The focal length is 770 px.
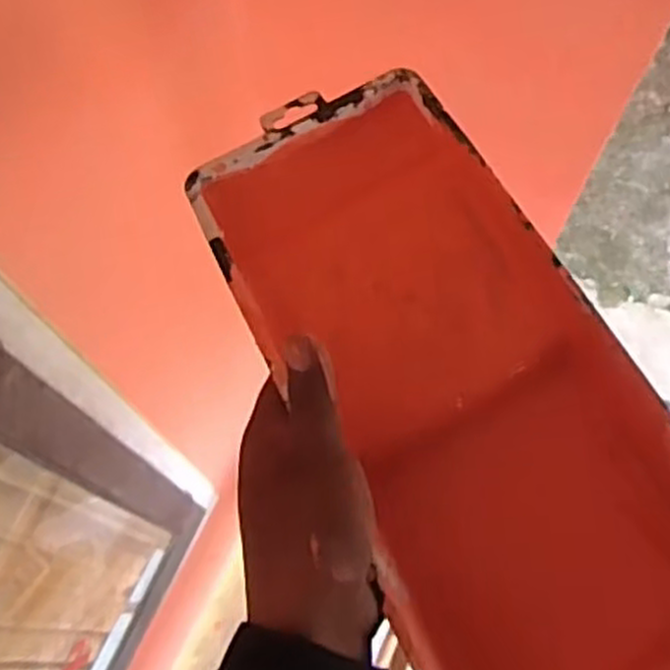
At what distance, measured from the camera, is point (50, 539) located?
1.92 meters

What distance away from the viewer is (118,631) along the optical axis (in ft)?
4.91

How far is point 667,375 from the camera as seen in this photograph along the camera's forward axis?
91.83 inches

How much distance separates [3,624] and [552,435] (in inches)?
70.53

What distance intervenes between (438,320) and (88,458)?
2.283 ft

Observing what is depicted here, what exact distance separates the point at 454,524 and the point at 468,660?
0.194 ft

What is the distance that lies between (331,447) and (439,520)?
9.4cm

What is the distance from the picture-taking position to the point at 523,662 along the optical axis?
419mm

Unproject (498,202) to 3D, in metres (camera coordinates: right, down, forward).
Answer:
(0.090, -0.075, 0.420)

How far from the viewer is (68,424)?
3.016 feet

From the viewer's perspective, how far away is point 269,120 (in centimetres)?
43.7

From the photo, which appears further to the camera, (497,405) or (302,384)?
(497,405)

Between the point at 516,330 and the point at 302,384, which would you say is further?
the point at 516,330

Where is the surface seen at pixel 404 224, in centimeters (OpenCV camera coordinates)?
(4.0, -6.6, 43.6)

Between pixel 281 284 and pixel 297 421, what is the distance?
0.319 feet

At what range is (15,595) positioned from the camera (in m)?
1.91

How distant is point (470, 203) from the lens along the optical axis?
0.43 metres

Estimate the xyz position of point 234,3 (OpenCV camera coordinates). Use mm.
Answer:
(-106, -347, 747)

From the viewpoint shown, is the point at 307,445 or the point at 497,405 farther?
the point at 497,405

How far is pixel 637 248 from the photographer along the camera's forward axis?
2462mm

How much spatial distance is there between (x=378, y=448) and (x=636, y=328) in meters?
2.11
